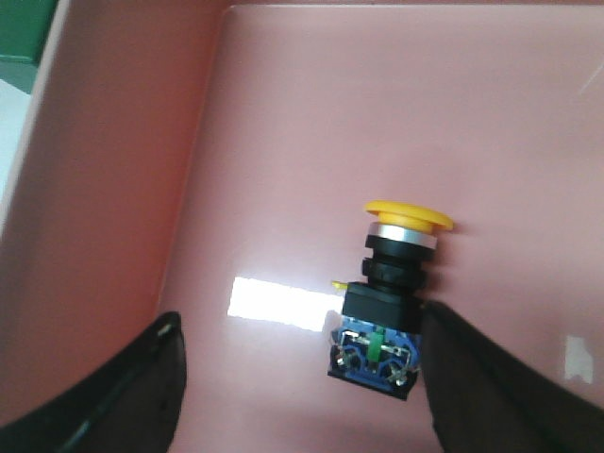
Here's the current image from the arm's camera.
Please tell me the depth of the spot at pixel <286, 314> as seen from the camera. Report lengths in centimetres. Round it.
Around 23 cm.
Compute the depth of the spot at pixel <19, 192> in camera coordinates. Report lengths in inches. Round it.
That's 6 in.
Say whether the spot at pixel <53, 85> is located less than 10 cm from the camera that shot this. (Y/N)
N
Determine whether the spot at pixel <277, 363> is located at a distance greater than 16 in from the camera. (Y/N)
N
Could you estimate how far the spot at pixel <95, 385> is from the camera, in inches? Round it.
Maybe 3 in.
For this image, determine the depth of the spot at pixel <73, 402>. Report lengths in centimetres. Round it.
That's 8 cm.
